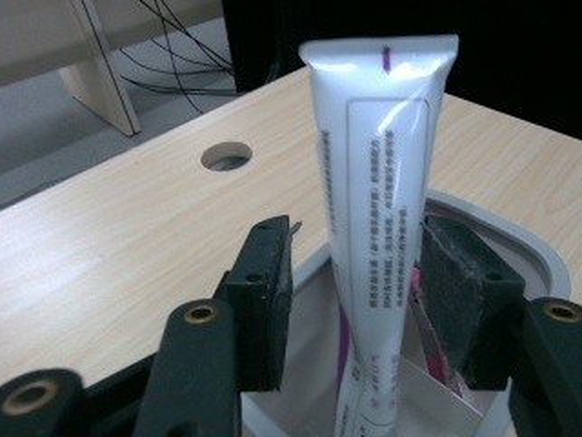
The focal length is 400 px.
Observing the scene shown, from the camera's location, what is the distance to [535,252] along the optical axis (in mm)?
135

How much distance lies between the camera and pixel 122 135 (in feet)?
5.475

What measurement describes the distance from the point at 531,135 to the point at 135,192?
38.9 cm

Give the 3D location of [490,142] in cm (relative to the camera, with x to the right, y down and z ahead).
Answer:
(19.9, -7.6, 37.8)

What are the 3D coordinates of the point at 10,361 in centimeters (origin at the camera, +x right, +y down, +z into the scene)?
(-16.6, 8.5, 24.9)

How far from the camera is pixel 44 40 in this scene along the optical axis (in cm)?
130.7

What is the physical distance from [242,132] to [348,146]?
0.327 metres

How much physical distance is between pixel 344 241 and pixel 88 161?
64.46 inches

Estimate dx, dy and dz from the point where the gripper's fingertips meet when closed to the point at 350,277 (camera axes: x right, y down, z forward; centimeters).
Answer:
(-0.1, 1.1, 0.9)

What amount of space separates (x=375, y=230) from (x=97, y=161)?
1.631 metres

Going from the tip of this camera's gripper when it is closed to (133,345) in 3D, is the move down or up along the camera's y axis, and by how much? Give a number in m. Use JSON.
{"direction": "down", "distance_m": 0.070}

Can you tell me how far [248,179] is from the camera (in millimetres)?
362

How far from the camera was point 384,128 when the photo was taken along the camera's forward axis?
102mm

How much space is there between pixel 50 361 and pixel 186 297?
84mm

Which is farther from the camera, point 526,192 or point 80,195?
point 80,195

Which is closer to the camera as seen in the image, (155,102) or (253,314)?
(253,314)

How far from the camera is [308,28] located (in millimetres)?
1146

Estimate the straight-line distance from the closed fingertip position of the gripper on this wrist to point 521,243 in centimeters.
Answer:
7.1

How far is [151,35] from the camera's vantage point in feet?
5.030

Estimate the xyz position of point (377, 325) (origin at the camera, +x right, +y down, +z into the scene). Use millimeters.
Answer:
(25, 31, 113)

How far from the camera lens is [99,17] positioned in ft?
4.506

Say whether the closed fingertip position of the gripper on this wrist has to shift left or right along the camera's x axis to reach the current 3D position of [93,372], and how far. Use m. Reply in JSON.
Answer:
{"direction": "left", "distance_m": 0.134}

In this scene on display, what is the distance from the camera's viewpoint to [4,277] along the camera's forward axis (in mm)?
297

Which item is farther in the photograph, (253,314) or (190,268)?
(190,268)

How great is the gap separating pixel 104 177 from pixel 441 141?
0.323 metres

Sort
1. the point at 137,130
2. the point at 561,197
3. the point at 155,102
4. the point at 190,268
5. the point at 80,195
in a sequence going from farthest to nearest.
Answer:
the point at 155,102 > the point at 137,130 > the point at 80,195 > the point at 561,197 > the point at 190,268

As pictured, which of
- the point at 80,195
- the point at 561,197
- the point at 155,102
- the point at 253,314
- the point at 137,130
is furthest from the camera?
the point at 155,102
